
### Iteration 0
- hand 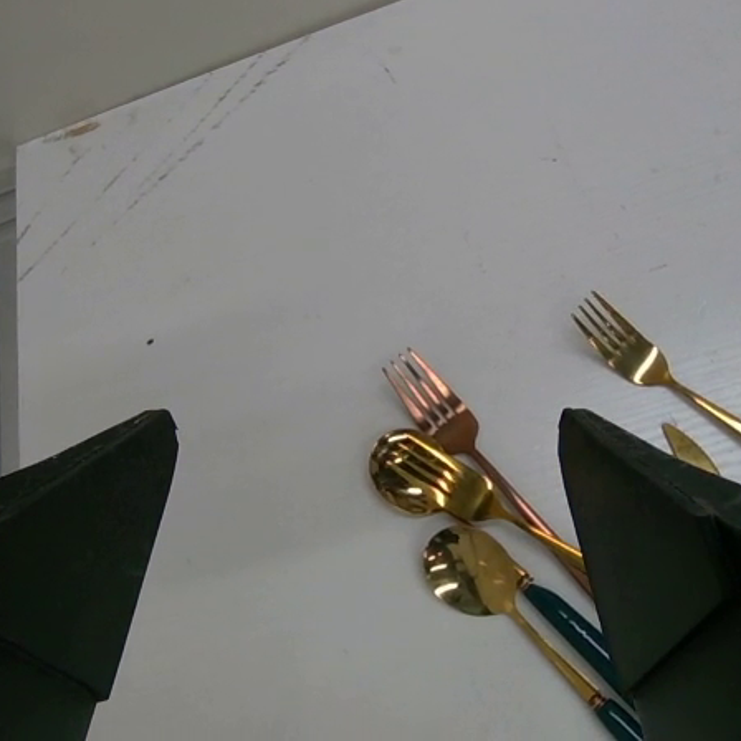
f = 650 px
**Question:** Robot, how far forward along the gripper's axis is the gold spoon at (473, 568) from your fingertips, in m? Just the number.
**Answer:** 0.035

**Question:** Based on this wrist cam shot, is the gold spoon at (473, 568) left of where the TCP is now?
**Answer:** No


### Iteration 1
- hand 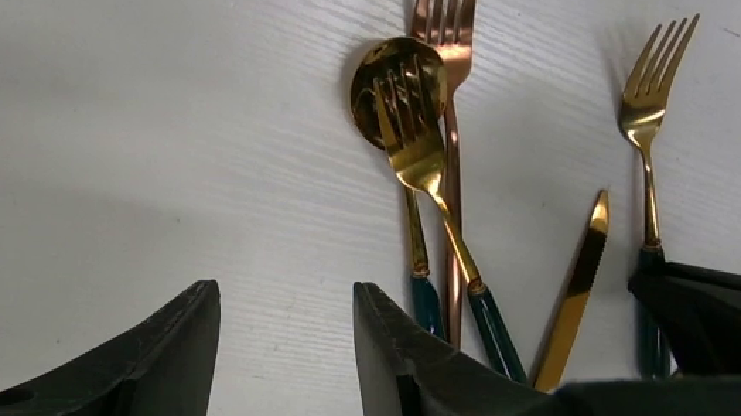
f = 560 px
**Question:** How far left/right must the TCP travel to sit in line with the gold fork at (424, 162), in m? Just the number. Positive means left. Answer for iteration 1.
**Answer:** -0.055

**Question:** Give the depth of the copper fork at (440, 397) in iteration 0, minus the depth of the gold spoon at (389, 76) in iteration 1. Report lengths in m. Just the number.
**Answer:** 0.140


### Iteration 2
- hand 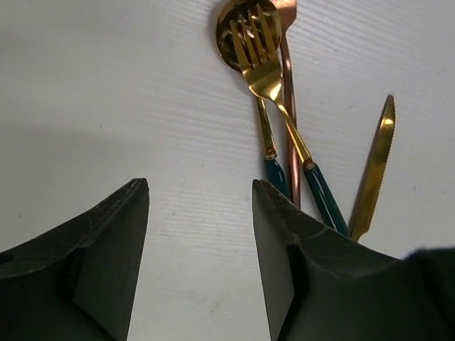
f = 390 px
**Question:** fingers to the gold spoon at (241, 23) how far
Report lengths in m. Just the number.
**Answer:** 0.107

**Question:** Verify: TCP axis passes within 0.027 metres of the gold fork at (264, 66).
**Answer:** No


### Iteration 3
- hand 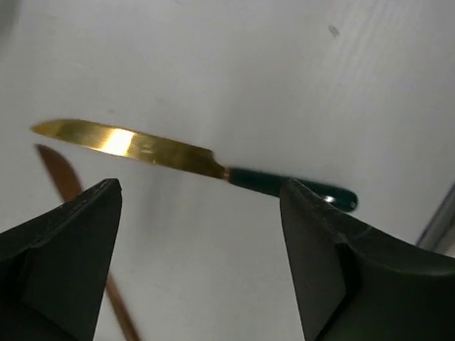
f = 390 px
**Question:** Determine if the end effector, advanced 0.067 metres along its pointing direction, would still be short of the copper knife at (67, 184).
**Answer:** No


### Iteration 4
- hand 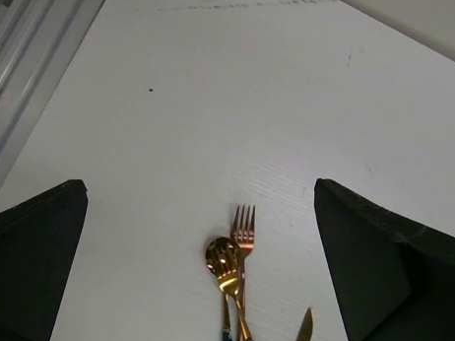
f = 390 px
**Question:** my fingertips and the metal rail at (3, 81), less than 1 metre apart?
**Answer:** Yes

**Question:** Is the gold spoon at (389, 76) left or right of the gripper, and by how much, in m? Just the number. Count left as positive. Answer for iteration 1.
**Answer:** -0.039

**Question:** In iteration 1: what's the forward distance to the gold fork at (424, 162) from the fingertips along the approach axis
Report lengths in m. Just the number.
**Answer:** 0.082

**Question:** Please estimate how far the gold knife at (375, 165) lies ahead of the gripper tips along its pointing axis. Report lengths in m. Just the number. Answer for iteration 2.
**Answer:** 0.083

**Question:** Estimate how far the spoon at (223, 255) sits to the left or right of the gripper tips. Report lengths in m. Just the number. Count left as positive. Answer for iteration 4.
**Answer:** -0.017

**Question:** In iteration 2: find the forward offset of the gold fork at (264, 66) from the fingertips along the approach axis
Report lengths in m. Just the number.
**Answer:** 0.097

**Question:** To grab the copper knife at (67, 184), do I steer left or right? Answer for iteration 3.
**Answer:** left

